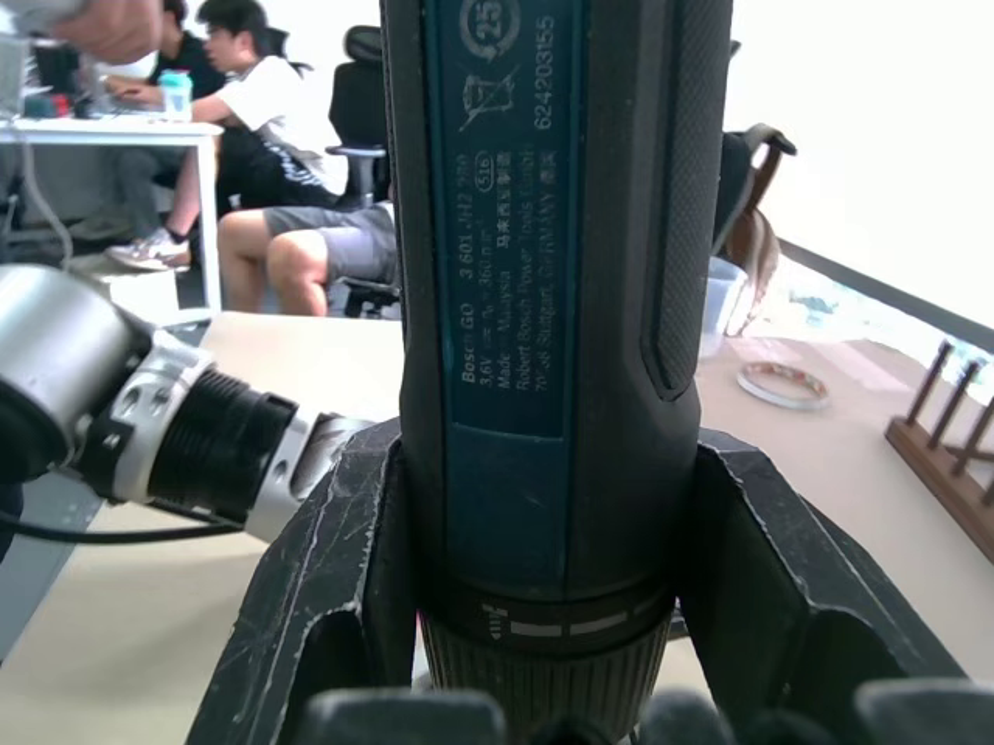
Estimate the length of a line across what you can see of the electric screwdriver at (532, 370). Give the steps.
Physical size ≈ 3.2 cm
Opposite edges: (406, 370), (693, 370)
Size in pixels = 693 - 406 = 287 px
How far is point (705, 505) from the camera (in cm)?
7.8
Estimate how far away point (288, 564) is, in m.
0.062
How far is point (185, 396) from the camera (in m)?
0.248
